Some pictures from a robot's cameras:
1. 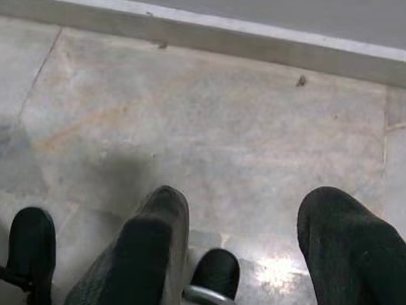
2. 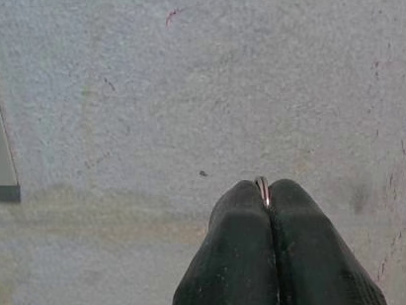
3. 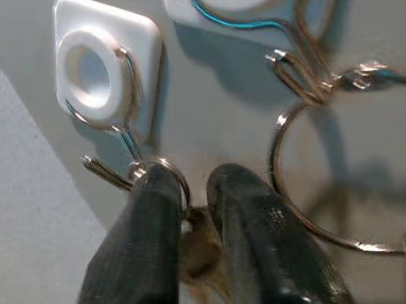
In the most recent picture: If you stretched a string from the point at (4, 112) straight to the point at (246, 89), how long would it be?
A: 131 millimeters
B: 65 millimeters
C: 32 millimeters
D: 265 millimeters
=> A
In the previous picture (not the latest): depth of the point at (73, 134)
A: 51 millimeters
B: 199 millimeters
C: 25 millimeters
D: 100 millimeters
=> B
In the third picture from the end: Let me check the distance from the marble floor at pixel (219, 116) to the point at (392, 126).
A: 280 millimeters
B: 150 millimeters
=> A
